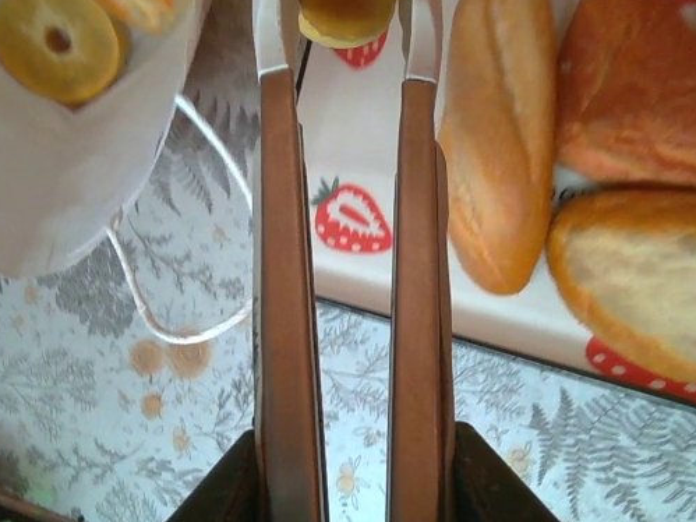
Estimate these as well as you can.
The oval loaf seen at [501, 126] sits 29.7 cm from the camera.
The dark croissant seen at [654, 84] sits 28.0 cm from the camera.
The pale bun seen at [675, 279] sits 25.6 cm from the camera.
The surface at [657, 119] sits 28.0 cm from the camera.
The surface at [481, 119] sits 30.2 cm from the camera.
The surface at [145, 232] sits 44.4 cm from the camera.
